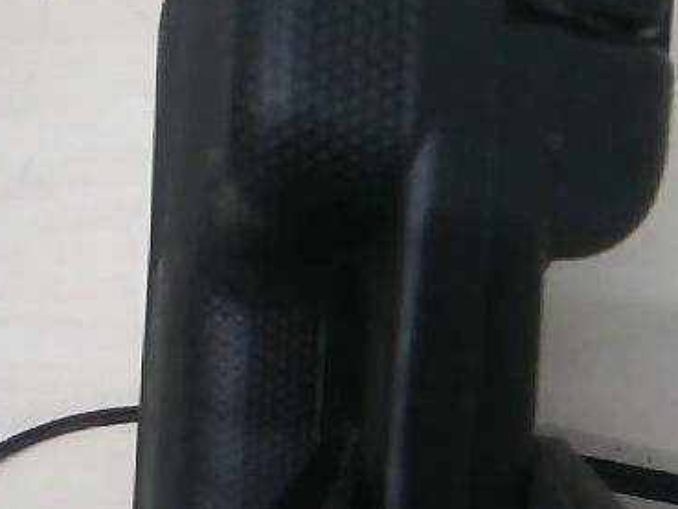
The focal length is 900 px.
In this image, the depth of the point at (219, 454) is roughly 12.4 cm.
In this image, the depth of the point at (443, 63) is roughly 9.9 cm.
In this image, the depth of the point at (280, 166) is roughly 9.9 cm.
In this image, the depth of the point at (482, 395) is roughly 9.9 cm.
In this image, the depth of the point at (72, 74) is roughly 38.7 cm.
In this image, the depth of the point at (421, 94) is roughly 9.8 cm.
